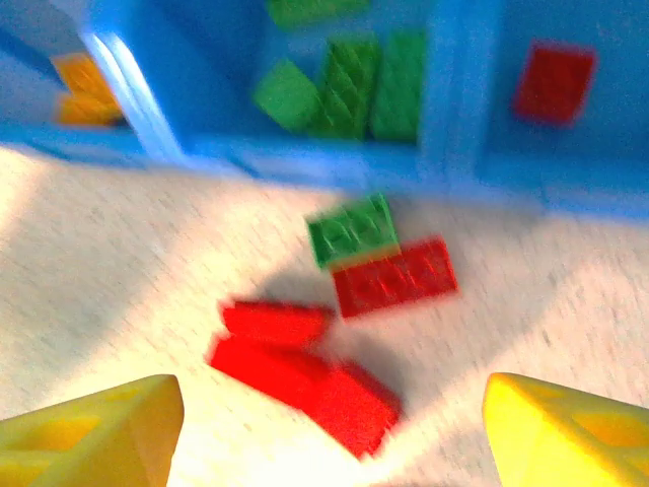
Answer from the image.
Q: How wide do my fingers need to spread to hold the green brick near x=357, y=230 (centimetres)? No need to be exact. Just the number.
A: 3
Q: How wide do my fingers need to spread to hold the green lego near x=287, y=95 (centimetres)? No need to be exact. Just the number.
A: 4
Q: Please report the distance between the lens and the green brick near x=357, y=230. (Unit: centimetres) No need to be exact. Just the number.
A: 22
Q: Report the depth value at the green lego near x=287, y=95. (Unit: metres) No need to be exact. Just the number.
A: 0.24
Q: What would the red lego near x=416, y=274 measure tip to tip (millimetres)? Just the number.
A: 62
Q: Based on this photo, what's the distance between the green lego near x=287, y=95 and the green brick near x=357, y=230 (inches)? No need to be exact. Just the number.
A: 4
